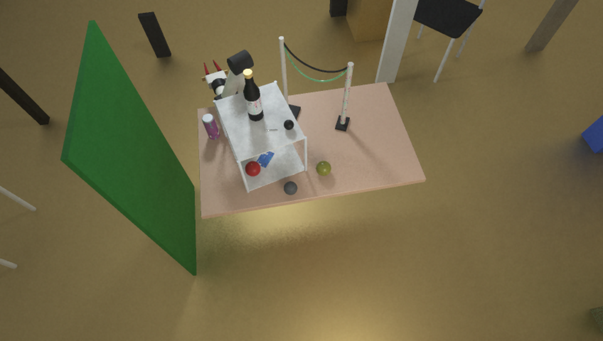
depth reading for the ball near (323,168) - 1.47 metres
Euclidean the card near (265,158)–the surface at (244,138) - 0.25 metres
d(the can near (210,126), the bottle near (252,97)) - 0.37 metres
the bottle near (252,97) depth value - 1.26 metres
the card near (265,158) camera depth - 1.57 metres
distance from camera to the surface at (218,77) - 1.65 metres
